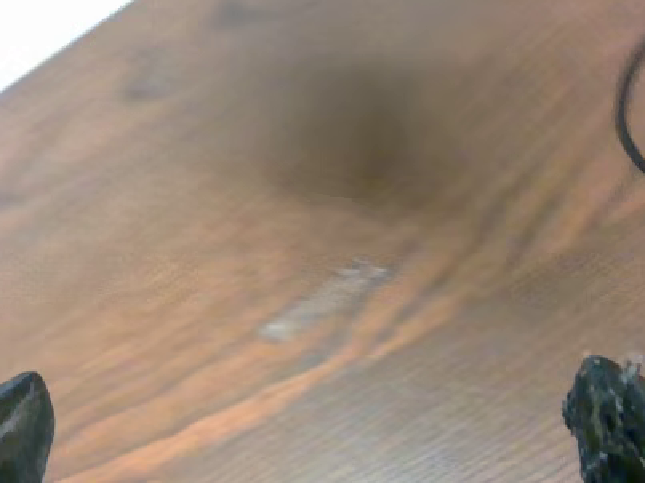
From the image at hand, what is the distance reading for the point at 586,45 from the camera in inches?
12.79

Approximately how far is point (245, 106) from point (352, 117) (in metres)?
0.080

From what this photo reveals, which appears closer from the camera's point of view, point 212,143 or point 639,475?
point 639,475

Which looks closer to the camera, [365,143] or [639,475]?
[639,475]

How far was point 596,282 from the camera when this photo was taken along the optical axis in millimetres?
288

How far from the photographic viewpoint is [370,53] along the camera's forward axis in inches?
14.07

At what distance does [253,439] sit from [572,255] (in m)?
0.209

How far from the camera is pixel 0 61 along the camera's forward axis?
40.5cm

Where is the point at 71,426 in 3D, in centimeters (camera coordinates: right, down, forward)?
(-16.5, 12.1, 33.3)

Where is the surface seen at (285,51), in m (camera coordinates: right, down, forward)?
(-0.027, -0.138, 0.374)

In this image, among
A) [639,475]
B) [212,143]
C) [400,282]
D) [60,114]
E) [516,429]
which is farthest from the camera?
[60,114]

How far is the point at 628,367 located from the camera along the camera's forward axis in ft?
0.892

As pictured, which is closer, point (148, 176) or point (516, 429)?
point (516, 429)

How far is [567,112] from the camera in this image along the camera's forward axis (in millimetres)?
317

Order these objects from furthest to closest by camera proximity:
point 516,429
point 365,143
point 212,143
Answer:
point 212,143, point 365,143, point 516,429

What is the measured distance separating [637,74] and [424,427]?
9.50 inches

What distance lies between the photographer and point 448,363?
293 mm

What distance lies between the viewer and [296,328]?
1.040 ft

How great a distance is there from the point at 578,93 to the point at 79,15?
14.76 inches

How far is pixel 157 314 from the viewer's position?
1.117 ft

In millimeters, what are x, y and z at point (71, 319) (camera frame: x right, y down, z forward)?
(-176, 54, 354)

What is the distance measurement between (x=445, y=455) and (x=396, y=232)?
127 mm

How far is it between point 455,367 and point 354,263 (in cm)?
8.3
